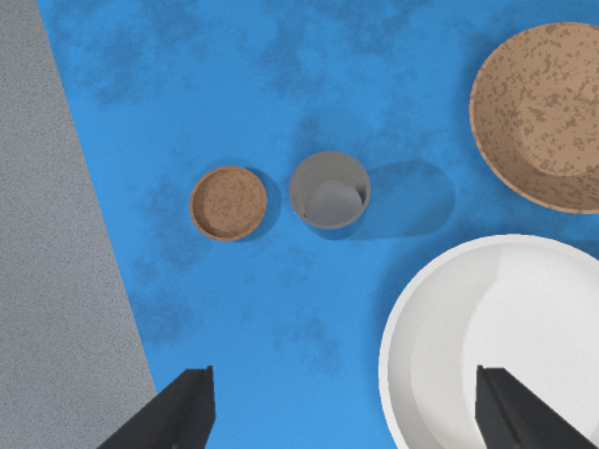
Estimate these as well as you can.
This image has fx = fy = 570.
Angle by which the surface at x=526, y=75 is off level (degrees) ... 40
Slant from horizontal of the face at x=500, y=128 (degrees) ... 40
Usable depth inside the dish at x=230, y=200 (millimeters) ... 6
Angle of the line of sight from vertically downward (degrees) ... 15
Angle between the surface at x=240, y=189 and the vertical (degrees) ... 89
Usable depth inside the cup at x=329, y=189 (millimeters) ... 39
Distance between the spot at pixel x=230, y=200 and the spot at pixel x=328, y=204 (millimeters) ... 65
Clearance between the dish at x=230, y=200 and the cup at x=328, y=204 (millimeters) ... 22
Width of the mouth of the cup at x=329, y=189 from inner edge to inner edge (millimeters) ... 42
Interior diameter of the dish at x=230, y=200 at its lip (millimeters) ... 46
